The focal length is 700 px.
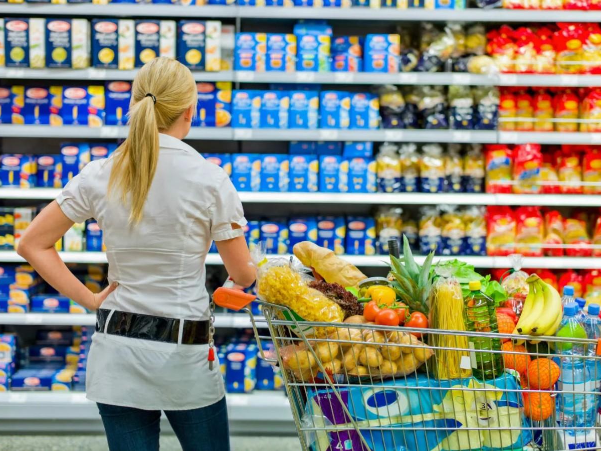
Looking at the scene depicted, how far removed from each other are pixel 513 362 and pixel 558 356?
11cm

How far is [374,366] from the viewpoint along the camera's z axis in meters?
1.48

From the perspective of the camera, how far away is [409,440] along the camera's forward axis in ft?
5.01

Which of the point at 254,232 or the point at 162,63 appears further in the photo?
the point at 254,232

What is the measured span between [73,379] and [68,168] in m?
1.07

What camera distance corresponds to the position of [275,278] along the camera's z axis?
1.50 metres

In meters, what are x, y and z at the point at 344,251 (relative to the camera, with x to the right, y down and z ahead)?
(0.23, 0.13, 3.59)

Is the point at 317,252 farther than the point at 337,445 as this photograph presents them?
Yes

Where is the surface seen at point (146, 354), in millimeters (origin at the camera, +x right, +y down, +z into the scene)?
(-350, 292, 1582)

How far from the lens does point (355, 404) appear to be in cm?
149

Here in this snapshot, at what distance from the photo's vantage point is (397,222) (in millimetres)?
3581

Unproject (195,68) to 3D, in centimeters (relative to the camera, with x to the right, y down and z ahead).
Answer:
(-51, -77, 341)

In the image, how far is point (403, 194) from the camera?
11.3 feet

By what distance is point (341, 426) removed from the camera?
147 cm

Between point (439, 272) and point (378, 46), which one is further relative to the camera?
point (378, 46)

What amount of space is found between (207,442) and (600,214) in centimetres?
278

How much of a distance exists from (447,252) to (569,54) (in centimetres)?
115

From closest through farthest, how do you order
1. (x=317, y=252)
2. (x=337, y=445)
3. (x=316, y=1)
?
(x=337, y=445) → (x=317, y=252) → (x=316, y=1)

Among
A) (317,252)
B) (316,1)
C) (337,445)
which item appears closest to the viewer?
(337,445)

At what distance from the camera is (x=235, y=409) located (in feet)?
11.3

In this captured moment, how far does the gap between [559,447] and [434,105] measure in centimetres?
221

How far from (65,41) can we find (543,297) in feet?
8.84

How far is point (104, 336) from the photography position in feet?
5.30
